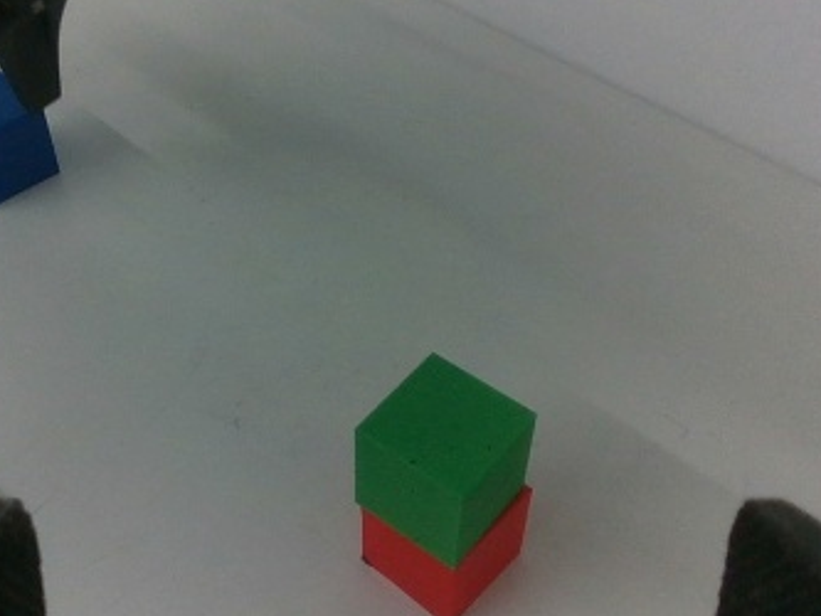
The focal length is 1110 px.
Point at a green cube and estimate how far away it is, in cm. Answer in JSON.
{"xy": [445, 439], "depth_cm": 41.2}
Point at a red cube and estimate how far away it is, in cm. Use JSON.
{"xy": [445, 587], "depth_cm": 45.1}
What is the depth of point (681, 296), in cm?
59.5
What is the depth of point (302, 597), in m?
0.481
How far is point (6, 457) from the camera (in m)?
0.536
